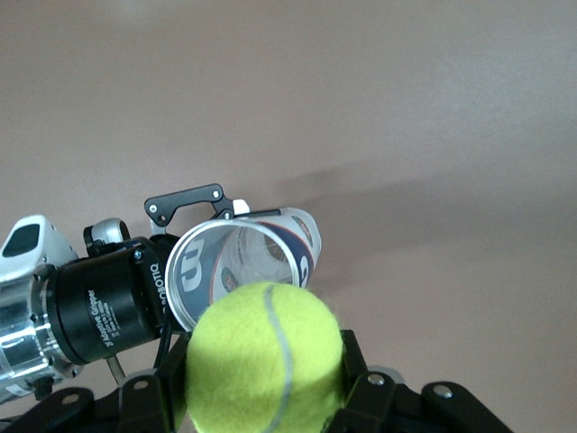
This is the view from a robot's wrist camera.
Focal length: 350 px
Question: How much farther from the camera is point (x=206, y=100) than the yellow-green tennis ball near (x=267, y=356) (inches)? Answer in a sentence.
Answer: Along the optical axis, point (x=206, y=100) is offset behind the yellow-green tennis ball near (x=267, y=356) by 11.8 inches.

Question: Does point (x=277, y=327) lie farther from the camera than point (x=41, y=233)? (Y/N)
Answer: N

Question: depth of point (x=472, y=32)
Use inches. Tell me briefly.
Answer: Along the camera's viewing axis, point (x=472, y=32) is 14.6 inches out.

Question: What's the range from the camera to point (x=326, y=330) (inches)? Answer in a sentence.
Answer: The estimated depth of point (x=326, y=330) from the camera is 5.3 inches.

Question: i need the depth for point (x=143, y=221)
Use inches. Answer in a sentence.
Answer: From the viewpoint of this photo, point (x=143, y=221) is 17.9 inches away.

Question: how far is the yellow-green tennis ball near (x=267, y=356) from point (x=143, y=221) in real life
Use inches. Answer in a sentence.
Answer: The real-world distance between point (x=143, y=221) and the yellow-green tennis ball near (x=267, y=356) is approximately 15.1 inches.

